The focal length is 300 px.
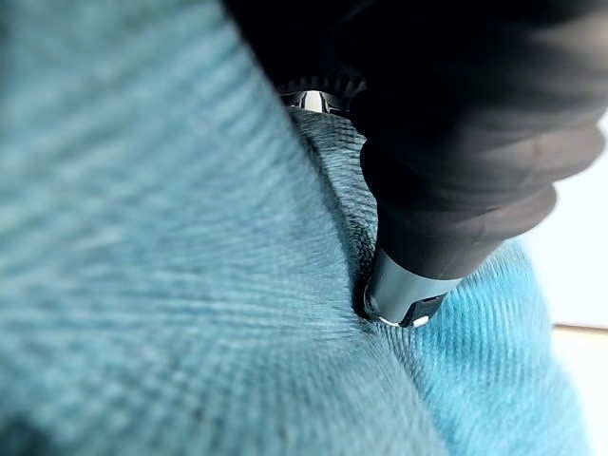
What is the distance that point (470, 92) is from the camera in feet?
0.146

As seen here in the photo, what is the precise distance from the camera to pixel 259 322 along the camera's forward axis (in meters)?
0.064

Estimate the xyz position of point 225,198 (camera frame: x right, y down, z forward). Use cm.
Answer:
(-1.7, -1.0, 6.0)

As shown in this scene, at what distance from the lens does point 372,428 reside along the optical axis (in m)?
0.066

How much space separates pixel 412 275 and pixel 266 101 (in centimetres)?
5.4

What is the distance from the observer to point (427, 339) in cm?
9.6

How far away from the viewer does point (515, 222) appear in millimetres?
63

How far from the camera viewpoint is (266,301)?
6.8 centimetres

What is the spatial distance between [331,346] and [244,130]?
55 millimetres

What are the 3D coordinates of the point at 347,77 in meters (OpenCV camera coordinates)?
(0.010, -0.045, 0.081)

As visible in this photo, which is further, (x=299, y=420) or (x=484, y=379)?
(x=484, y=379)

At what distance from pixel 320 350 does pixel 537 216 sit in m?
0.057

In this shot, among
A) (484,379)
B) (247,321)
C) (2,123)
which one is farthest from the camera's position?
(484,379)

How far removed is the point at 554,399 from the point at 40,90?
14.5cm

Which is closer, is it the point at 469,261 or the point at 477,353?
the point at 469,261

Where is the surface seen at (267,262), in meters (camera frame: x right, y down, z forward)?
(-0.010, 0.004, 0.071)

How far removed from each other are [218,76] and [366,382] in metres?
0.075

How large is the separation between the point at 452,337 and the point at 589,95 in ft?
0.244

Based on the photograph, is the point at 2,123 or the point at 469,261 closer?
the point at 2,123

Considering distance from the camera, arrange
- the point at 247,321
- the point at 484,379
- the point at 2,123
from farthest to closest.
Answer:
the point at 484,379
the point at 247,321
the point at 2,123

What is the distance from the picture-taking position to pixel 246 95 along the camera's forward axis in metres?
0.062

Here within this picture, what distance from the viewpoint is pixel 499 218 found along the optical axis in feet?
0.201

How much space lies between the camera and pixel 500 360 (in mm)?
94
